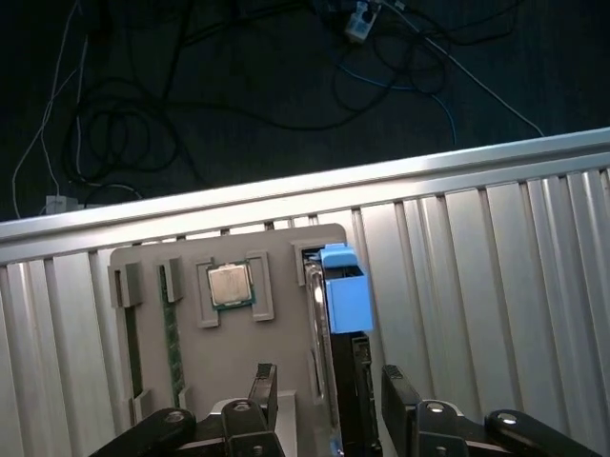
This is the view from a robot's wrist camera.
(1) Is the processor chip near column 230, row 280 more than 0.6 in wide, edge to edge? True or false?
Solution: true
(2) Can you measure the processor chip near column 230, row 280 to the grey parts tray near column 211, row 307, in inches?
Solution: 1.1 in
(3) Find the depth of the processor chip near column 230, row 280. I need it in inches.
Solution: 12.5 in
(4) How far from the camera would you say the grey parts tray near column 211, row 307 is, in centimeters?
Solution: 31.9 cm
